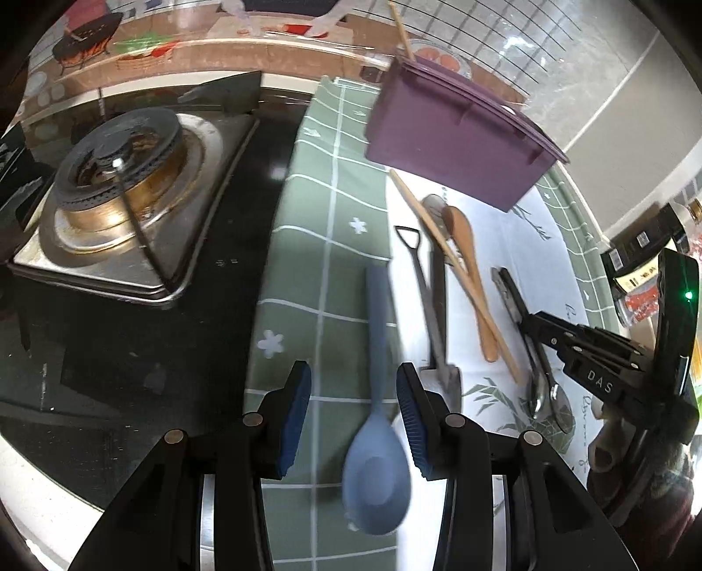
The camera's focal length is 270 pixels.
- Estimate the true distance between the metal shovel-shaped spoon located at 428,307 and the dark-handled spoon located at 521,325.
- Around 97mm
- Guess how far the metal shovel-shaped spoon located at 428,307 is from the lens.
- Around 178mm
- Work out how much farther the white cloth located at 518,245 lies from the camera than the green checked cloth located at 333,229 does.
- Around 76mm
